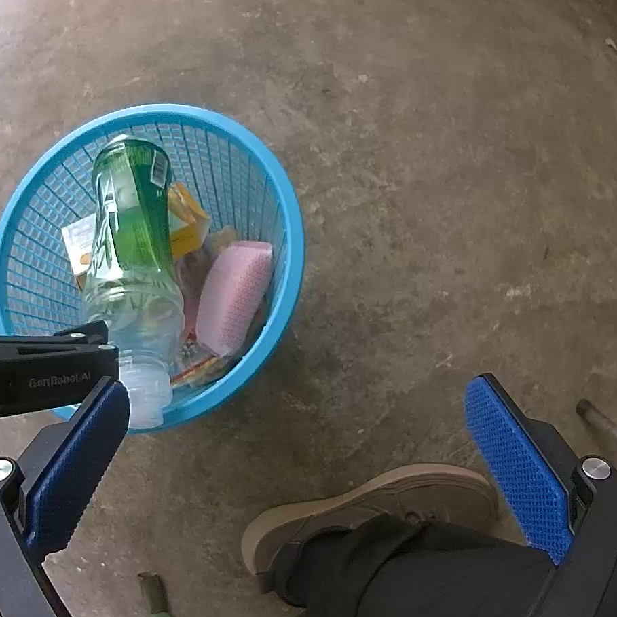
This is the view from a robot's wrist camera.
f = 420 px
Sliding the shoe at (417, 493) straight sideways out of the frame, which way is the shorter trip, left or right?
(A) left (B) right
(B) right

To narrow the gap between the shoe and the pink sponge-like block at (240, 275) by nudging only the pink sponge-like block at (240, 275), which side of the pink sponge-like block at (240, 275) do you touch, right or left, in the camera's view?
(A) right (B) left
(B) left

